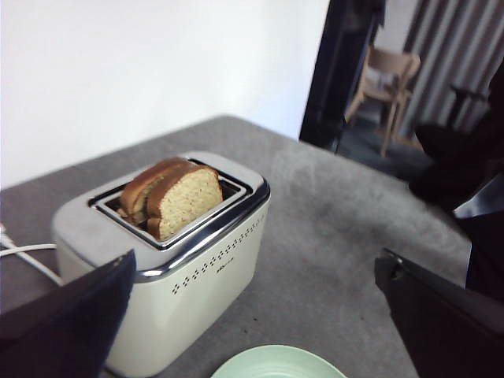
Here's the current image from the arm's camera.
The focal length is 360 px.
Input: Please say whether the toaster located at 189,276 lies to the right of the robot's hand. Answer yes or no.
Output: no
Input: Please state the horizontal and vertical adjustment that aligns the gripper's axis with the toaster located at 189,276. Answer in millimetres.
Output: 70 mm left, 140 mm down
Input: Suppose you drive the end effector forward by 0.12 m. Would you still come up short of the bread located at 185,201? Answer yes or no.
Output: yes
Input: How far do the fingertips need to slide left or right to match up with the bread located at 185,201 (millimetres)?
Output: 80 mm left
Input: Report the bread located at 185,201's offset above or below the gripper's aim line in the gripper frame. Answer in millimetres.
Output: 79 mm down
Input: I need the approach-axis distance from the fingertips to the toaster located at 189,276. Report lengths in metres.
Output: 0.20 m
